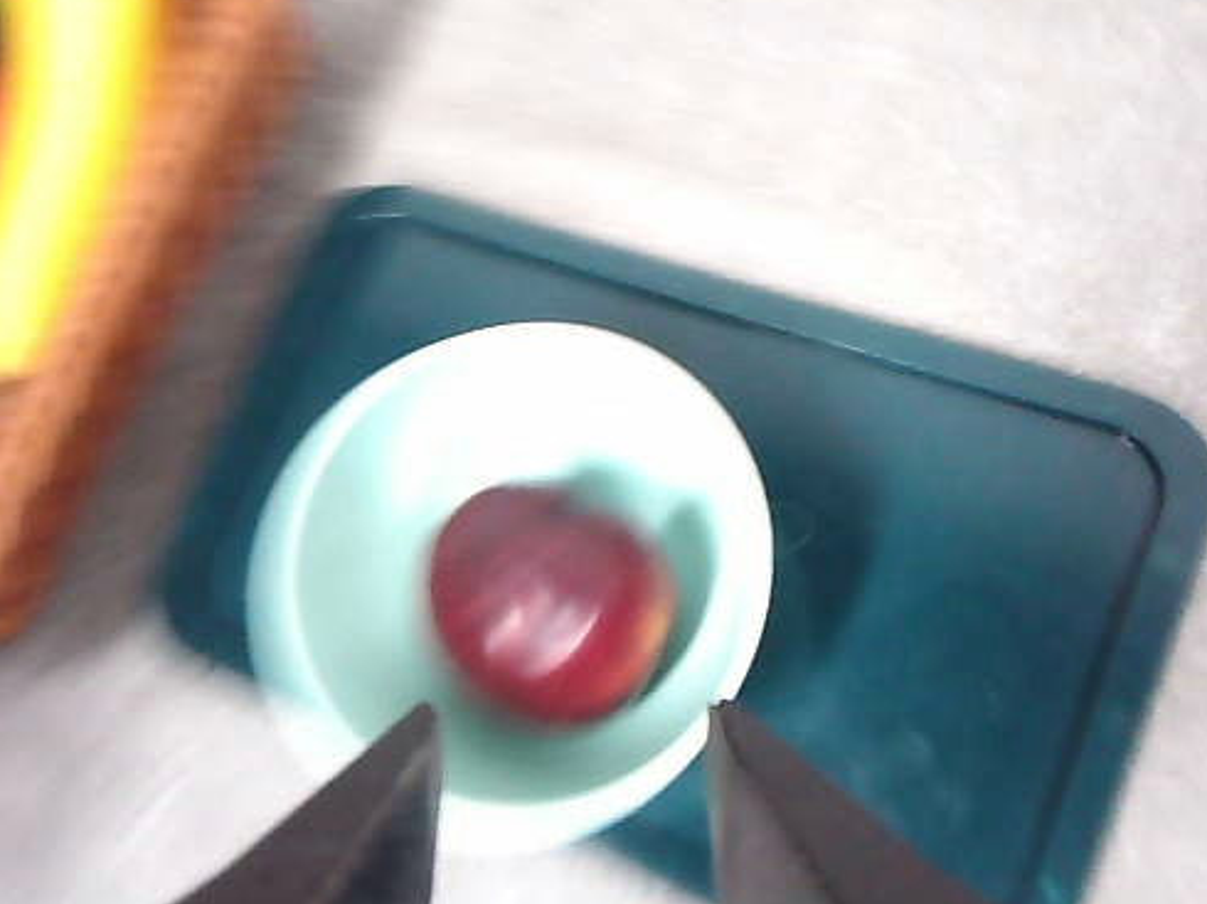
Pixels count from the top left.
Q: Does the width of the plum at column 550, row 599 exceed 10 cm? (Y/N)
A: N.
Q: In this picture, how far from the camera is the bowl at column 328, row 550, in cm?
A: 28.3 cm.
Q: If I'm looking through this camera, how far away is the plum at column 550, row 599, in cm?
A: 25.1 cm.
